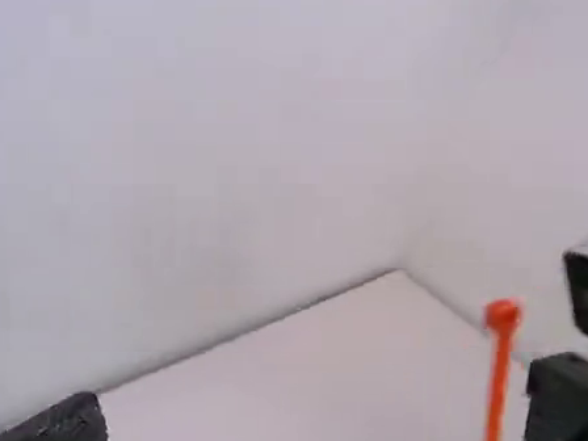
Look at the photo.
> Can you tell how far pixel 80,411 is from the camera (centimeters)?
9.0 centimeters
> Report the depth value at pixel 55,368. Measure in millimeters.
554 millimeters
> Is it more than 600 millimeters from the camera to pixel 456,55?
Yes
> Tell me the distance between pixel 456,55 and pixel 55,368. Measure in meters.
0.686 meters
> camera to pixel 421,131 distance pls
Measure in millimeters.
833 millimeters
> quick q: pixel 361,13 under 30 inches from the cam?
Yes
